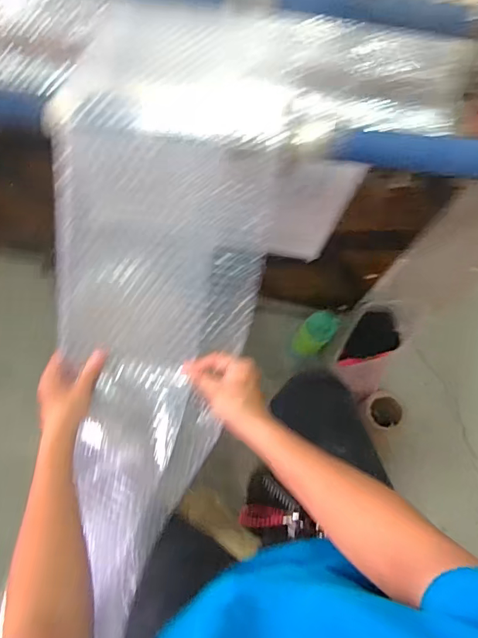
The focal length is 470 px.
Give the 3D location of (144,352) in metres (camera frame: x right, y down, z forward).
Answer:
(-0.119, 0.041, 0.572)

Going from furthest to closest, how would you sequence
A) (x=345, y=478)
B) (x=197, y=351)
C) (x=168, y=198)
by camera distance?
(x=197, y=351)
(x=168, y=198)
(x=345, y=478)

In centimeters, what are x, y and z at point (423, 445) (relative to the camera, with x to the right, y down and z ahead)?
(45.0, 31.3, 120.0)

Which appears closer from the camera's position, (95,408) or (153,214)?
(153,214)

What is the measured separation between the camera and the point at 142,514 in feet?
1.72

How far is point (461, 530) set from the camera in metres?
1.14

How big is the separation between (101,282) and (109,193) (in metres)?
0.10

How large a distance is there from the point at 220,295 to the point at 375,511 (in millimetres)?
267

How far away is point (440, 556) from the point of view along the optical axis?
0.39 meters

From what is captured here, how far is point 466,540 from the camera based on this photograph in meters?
1.14

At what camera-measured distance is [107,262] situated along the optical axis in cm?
52.8

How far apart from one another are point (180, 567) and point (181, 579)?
11mm

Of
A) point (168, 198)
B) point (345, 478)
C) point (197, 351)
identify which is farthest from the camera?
point (197, 351)

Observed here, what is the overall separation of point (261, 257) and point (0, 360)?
1.01 m

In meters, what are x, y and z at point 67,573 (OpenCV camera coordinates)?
(-0.148, 0.219, 0.387)

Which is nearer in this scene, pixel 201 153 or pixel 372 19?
pixel 201 153

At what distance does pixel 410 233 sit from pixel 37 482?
0.68 m

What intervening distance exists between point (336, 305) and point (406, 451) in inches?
17.72

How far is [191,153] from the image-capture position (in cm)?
47.8

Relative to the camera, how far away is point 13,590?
37.3 cm

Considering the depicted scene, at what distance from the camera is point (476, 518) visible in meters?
1.16

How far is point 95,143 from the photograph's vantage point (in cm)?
47.3

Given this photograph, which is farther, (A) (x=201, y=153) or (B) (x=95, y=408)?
(B) (x=95, y=408)
